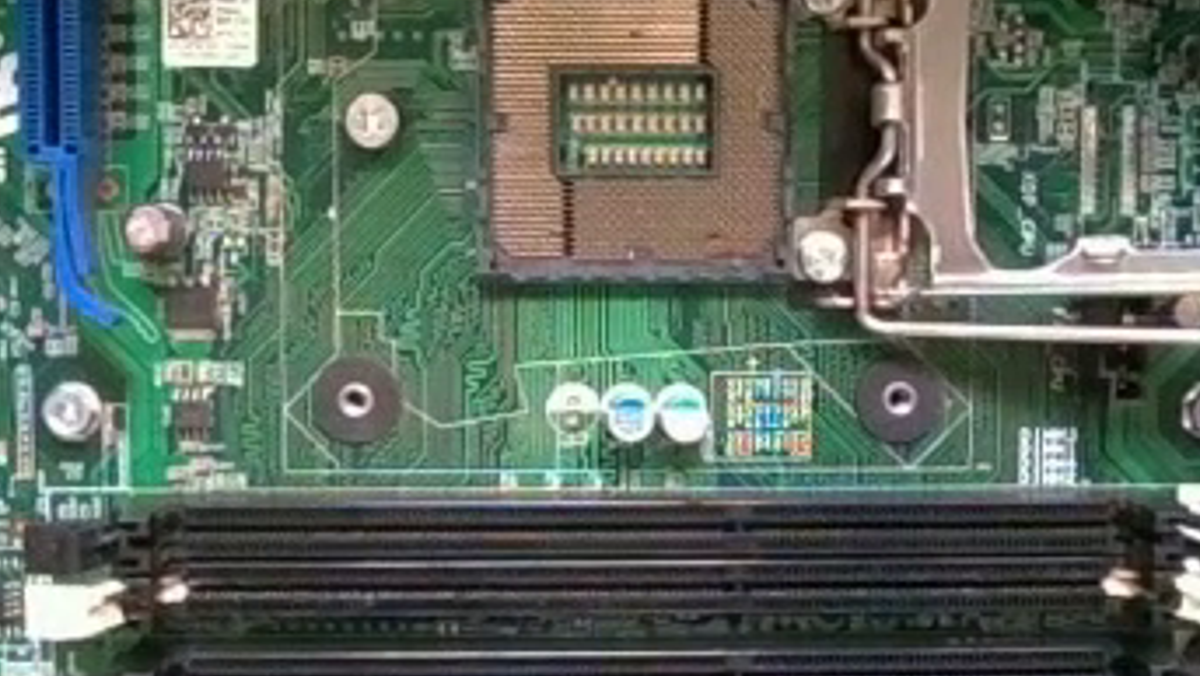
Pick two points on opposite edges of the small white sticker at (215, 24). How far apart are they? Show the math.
True size ≈ 1.3 cm
Endpoints: (162, 24), (257, 24)
Size in the image = 257 − 162 = 95 px
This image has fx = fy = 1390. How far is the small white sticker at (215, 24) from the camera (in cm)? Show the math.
Depth = focal length × true size / size in the image = 1390 × 1.3 / 95 = 19.0 cm
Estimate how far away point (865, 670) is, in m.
0.188
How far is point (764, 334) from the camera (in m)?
0.191
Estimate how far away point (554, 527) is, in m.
0.187
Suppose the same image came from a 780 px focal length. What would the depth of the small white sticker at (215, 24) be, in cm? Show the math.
Depth = focal length × true size / size in the image = 780 × 1.3 / 95 = 10.7 cm
